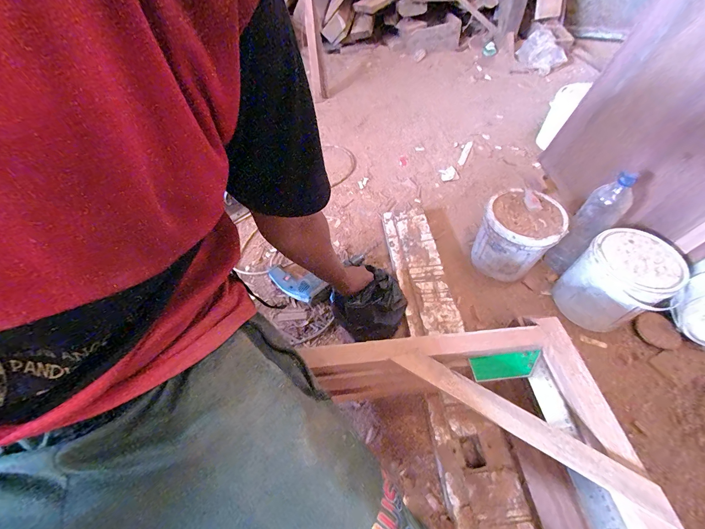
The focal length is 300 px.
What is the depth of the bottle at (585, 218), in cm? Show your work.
Edge pixels: (637, 174), (547, 265)
True size ~ 31.6 cm
Size in pixels = sqrt((637 - 547)**2 + (265 - 174)**2) = 128 px
Distance = focal length * true size / size in pixels = 300 * 31.6 / 128 = 74.1 cm
